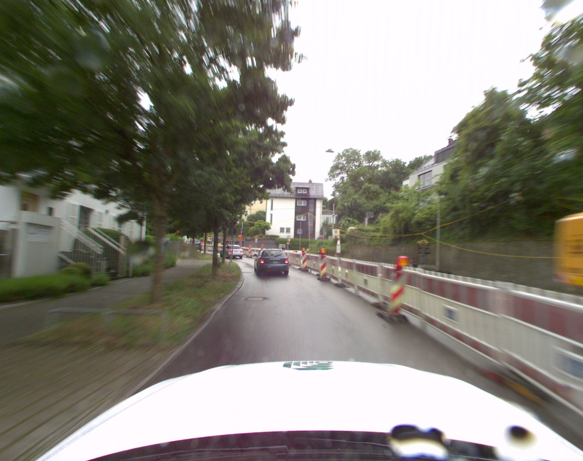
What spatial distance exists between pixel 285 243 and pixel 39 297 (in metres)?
46.5

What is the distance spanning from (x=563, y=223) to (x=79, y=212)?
17694 mm

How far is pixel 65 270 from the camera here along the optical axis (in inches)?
367

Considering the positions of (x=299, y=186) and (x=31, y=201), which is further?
(x=299, y=186)

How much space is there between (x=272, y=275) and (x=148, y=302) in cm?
984

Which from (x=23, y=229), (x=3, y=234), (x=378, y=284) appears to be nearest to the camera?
(x=378, y=284)

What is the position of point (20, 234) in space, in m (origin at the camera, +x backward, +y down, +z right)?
(-9.56, 0.14, -8.15)

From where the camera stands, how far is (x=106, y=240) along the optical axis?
42.2 feet

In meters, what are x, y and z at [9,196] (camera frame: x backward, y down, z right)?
(-10.96, -1.12, -9.66)

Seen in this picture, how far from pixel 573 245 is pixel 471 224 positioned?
12.8m

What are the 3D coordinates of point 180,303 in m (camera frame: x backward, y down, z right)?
(-6.77, 1.62, -2.44)

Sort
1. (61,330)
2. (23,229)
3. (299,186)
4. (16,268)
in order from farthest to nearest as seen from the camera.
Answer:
1. (299,186)
2. (23,229)
3. (16,268)
4. (61,330)

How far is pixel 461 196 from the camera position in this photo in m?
15.4

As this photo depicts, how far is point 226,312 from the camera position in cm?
688

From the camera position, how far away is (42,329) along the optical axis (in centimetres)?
488

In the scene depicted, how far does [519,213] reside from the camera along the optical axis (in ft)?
41.2

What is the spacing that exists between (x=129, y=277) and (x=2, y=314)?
655cm

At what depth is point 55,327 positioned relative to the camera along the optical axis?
15.9ft

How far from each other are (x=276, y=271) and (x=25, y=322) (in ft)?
34.8

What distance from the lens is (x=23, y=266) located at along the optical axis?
948cm

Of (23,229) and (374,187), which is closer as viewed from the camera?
(23,229)

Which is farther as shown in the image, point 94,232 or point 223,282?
point 94,232

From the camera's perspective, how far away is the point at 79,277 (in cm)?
914
